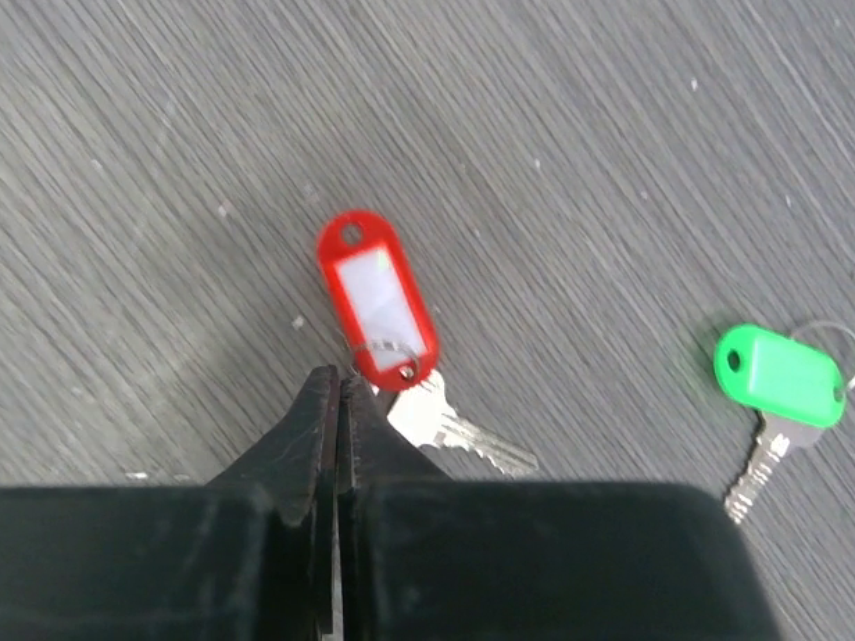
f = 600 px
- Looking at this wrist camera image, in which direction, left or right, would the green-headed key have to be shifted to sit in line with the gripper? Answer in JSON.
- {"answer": "left"}
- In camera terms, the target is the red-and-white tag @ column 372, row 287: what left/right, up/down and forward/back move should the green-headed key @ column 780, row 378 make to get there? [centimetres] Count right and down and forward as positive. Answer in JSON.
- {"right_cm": -11.3, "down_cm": -2.4, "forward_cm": -1.3}
